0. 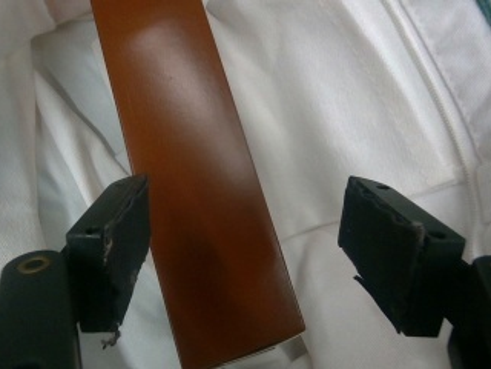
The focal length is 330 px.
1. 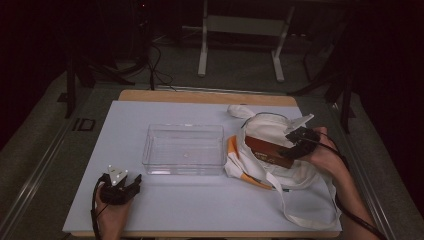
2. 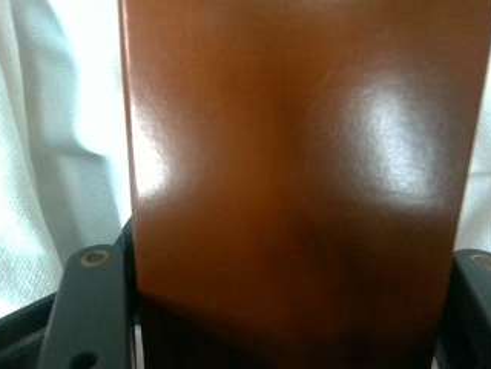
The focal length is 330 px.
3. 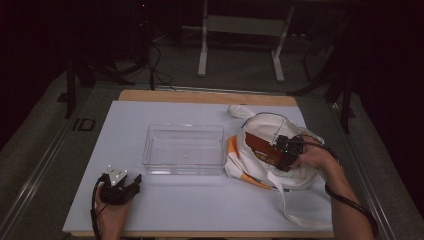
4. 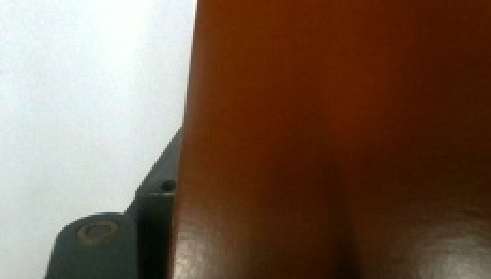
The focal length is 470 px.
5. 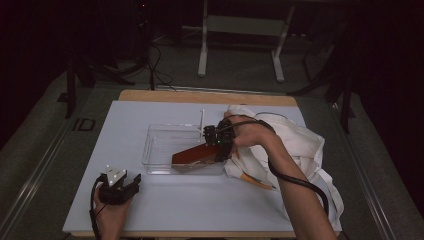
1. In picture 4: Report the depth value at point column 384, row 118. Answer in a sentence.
In camera coordinates, point column 384, row 118 has a depth of 6.8 centimetres.
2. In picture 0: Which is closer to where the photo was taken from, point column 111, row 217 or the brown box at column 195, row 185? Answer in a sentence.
Measured from the camera, the closer of point column 111, row 217 and the brown box at column 195, row 185 is point column 111, row 217.
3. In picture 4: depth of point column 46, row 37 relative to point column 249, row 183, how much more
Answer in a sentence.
Point column 46, row 37 is farther from the camera than point column 249, row 183 by 13.5 centimetres.
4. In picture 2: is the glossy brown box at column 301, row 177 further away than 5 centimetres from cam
yes
